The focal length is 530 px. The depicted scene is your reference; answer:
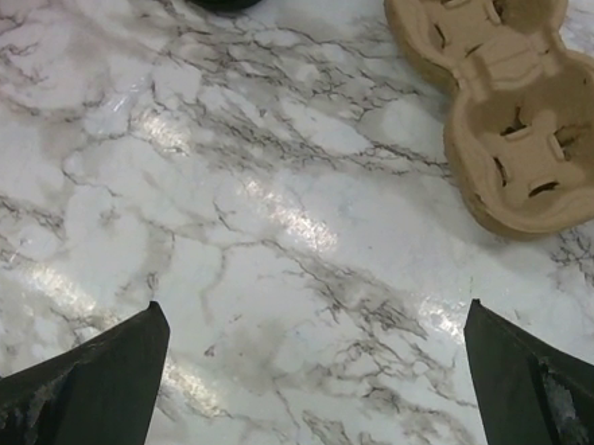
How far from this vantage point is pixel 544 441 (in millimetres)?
90

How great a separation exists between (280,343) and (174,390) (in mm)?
84

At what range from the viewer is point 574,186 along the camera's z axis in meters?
0.33

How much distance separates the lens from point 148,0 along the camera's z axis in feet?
1.48

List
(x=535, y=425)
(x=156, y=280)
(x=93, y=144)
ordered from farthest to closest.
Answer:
1. (x=93, y=144)
2. (x=156, y=280)
3. (x=535, y=425)

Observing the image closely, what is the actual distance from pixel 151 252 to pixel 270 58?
0.577ft

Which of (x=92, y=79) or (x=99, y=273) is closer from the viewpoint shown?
(x=99, y=273)

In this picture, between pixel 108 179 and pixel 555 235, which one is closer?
pixel 555 235

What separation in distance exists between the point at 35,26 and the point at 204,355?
1.015 feet

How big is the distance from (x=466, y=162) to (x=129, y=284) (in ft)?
0.84

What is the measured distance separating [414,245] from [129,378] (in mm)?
281

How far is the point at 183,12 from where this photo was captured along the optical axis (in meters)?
0.45

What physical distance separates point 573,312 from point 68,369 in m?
0.34

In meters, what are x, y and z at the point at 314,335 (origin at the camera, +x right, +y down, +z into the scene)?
(0.013, 0.081, 0.373)

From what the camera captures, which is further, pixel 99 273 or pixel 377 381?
pixel 99 273

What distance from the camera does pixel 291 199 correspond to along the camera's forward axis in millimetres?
397

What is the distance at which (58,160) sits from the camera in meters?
0.43

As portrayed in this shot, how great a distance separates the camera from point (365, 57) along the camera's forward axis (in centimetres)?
41.4

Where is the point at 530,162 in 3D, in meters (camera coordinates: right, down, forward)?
(0.157, -0.041, 0.347)

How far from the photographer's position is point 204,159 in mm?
414

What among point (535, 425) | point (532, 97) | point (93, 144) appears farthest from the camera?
point (93, 144)

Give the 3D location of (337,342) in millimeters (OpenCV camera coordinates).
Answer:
(29, 85, 369)

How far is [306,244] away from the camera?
1.273 feet
